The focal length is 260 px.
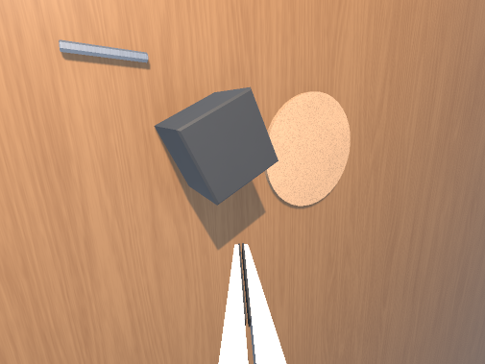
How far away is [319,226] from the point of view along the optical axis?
0.265m

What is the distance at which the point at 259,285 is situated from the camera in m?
0.120

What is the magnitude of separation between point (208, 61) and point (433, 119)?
30.4cm

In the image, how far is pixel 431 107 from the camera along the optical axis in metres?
0.324

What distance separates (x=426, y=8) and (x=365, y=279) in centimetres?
30.6

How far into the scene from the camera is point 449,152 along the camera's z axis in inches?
14.75

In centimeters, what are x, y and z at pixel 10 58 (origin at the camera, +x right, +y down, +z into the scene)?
(-11.0, -5.8, 11.7)

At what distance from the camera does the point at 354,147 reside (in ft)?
0.869

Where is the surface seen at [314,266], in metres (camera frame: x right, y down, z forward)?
(0.073, 0.086, 0.274)

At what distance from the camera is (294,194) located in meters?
0.231

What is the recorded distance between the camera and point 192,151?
0.128 metres

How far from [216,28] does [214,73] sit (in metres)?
0.027

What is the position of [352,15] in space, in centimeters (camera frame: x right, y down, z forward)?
(9.3, -14.1, 22.5)

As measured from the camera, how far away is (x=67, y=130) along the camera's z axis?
136 millimetres

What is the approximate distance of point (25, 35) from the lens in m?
0.119

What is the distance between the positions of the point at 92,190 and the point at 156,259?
0.212 ft
